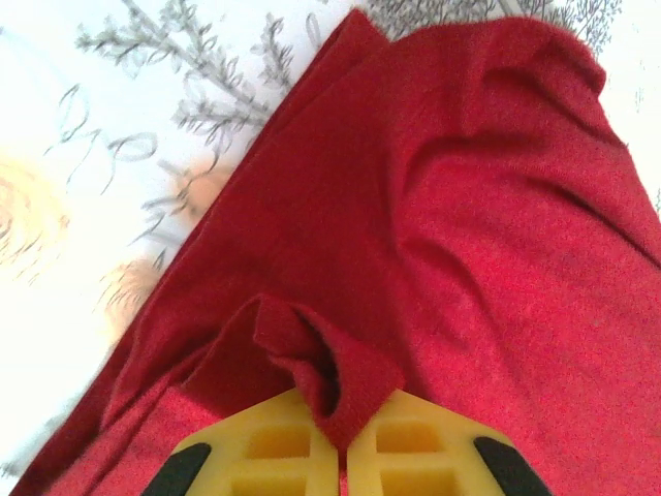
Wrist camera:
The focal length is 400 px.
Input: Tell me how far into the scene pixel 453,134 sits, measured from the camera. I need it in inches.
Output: 5.0 in
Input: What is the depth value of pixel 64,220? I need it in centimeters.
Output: 10.3 cm
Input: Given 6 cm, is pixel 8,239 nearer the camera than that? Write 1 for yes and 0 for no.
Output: 0
